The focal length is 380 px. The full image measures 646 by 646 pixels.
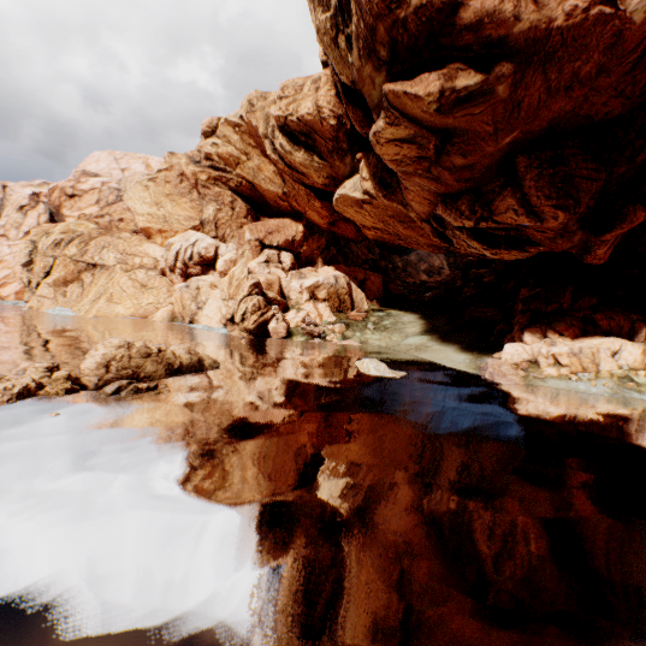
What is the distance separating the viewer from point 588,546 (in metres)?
11.1

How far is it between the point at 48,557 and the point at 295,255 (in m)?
51.8

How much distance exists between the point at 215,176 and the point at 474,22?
160 feet

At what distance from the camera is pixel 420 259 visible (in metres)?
73.9

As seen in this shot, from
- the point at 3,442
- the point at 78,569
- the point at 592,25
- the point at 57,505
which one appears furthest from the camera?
the point at 592,25

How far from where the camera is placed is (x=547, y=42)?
19.0 m

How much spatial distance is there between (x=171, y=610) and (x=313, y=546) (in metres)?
3.58

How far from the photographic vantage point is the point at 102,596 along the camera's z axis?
8.79 m

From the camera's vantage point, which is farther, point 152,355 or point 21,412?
point 152,355

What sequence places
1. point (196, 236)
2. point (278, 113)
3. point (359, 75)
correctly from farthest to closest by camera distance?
point (196, 236)
point (278, 113)
point (359, 75)

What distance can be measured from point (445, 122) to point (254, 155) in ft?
130

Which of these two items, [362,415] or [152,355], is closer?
[362,415]

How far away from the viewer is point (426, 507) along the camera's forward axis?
41.5 feet

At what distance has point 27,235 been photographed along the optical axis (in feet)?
258

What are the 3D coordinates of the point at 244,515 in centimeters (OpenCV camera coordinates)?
(-228, 561, 1177)

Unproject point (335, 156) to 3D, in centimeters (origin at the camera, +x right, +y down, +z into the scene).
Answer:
(140, -1912, 4296)

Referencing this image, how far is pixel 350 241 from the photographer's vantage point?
64.2m

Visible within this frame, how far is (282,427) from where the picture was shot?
1859 centimetres

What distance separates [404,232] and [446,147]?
66.6 ft

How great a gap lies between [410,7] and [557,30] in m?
7.63

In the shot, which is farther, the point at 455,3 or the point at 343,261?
the point at 343,261

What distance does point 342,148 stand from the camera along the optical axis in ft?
139

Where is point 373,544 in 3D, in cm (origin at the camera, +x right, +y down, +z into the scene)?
(138, 595, 1081)
